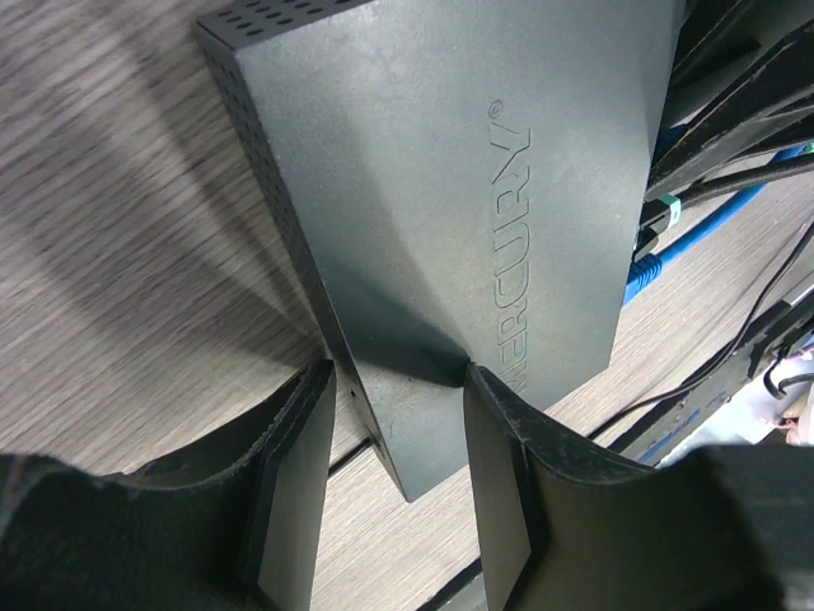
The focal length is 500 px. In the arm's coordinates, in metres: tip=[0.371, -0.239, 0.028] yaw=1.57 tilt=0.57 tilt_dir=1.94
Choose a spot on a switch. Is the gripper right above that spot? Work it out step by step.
Switch: at (483, 191)
Where the gripper would land: (396, 369)
Offset right in the image: about 0.015 m
Offset up in the image: about 0.059 m
Image right, in the arm's axes = (cos(yaw), sin(yaw)) = (cos(1.57), sin(1.57)) = (0.001, 1.000)
Image up, in the arm's axes = (-sin(yaw), cos(yaw)) = (-1.000, 0.001)
Move = offset right * image right + offset up * image up = 0.015 * (0.001, 1.000) + 0.059 * (-1.000, 0.001) = (-0.059, 0.015) m
Goal = tip + move = (0.371, -0.239) + (-0.059, 0.015) = (0.312, -0.224) m
Distance to move = sqrt((-0.059)^2 + 0.015^2) = 0.061 m
Lined up (within 0.02 m)? 0.061 >= 0.02, so no
